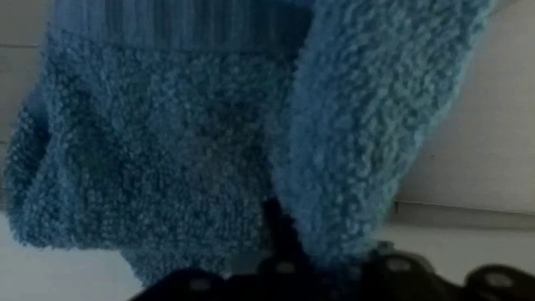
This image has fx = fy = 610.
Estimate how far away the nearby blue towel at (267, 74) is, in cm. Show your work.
True size ≈ 10.3 cm
Edges: (39, 74), (462, 74)
Size in the image = 462 - 39 = 423 px
Distance = focal length · true size / size in the image = 610 · 10.3 / 423 = 14.9 cm
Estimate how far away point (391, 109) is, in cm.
12.1
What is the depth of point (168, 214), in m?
0.162
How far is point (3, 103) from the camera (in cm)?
69.8
